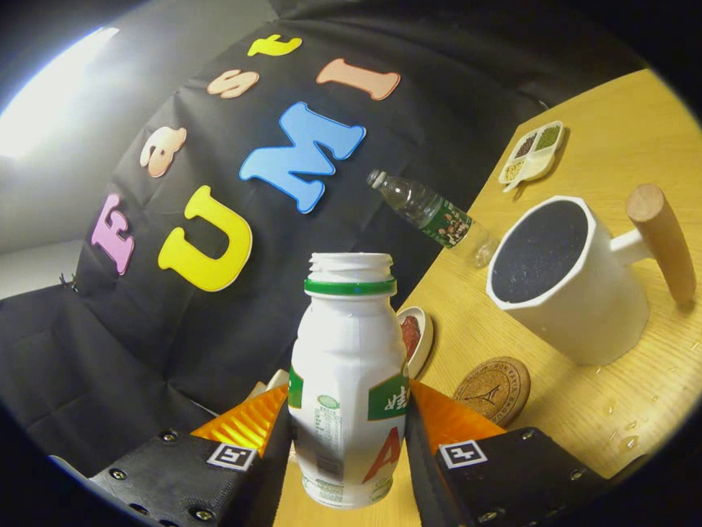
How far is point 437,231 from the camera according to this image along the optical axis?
0.352 meters

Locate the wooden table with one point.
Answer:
(639, 397)

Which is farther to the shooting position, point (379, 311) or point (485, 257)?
point (485, 257)

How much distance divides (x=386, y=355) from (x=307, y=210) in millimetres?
690

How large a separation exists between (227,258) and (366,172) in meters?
0.501

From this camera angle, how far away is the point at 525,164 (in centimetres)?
40.6

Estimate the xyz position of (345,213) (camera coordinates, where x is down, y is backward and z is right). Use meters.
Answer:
(-0.158, -0.736, -0.016)

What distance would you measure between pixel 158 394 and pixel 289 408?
974 millimetres

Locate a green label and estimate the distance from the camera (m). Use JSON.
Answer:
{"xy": [432, 213], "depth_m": 0.344}

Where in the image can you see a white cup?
[562, 277]

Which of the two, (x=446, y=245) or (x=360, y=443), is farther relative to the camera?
(x=446, y=245)

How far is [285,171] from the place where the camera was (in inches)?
28.99

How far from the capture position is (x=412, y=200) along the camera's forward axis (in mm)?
348

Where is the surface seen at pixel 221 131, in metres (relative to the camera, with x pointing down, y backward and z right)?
(-0.522, -0.734, -0.442)

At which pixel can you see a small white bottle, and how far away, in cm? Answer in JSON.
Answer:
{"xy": [349, 363], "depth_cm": 9.2}

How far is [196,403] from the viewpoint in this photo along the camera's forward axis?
73.7 cm

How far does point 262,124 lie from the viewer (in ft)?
2.399

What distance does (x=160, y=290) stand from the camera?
2.454 feet

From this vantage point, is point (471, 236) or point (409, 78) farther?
point (409, 78)

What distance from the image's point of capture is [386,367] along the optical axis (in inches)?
3.73

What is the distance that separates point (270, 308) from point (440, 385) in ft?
1.916

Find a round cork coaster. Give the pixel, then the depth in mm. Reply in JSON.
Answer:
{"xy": [493, 389], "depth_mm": 188}
